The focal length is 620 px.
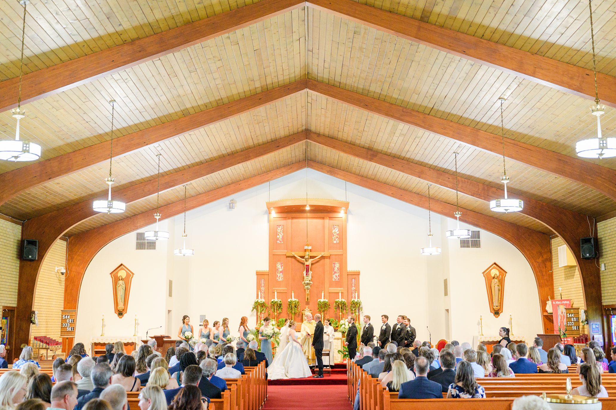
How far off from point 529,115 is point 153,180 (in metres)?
8.53

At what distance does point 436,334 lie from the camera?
17.7m

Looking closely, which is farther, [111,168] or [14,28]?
[111,168]

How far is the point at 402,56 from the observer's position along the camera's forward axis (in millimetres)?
9785

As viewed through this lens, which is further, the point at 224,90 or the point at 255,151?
the point at 255,151

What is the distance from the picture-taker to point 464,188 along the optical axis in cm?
1453

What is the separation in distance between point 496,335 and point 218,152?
29.6ft

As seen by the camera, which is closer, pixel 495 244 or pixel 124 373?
pixel 124 373

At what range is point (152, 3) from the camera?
7918mm

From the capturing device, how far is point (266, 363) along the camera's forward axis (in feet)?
36.2

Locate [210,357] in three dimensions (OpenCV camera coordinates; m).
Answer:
(-1.26, 1.97, 8.08)

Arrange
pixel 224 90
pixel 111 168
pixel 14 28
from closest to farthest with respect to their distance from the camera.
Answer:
pixel 14 28 → pixel 224 90 → pixel 111 168

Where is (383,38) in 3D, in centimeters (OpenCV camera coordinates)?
(114, -251, 940)

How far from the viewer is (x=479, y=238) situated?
17.5 meters

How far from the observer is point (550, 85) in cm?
838

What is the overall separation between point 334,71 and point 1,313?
8748 millimetres

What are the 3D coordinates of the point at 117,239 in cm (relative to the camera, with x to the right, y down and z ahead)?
(-536, 97, 1745)

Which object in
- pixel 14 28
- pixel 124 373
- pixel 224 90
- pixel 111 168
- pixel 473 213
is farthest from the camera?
pixel 473 213

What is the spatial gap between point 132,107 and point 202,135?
249cm

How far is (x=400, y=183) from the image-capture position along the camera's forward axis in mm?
17051

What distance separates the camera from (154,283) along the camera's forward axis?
17147 millimetres

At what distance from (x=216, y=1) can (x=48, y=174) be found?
4.99m

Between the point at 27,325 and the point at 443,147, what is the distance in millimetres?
9924
